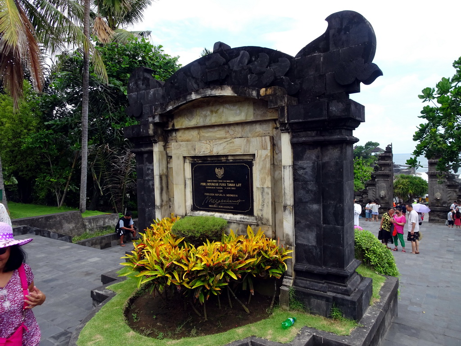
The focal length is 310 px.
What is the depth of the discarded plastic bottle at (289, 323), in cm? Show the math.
Endpoints: (282, 327), (295, 318)
Physical size ≈ 23.2 cm
Apparent size = √((295 − 282)² + (327 − 318)²) = 16 px
Depth = focal length × physical size / apparent size = 310 × 23.2 / 16 = 449.5 cm
